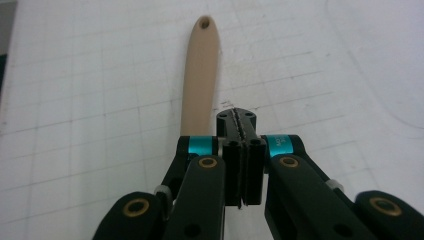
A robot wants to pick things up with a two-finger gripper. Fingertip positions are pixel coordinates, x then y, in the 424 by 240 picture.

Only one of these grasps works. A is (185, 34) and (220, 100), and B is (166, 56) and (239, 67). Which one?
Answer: B

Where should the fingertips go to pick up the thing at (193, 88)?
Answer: [[158, 63], [245, 67]]

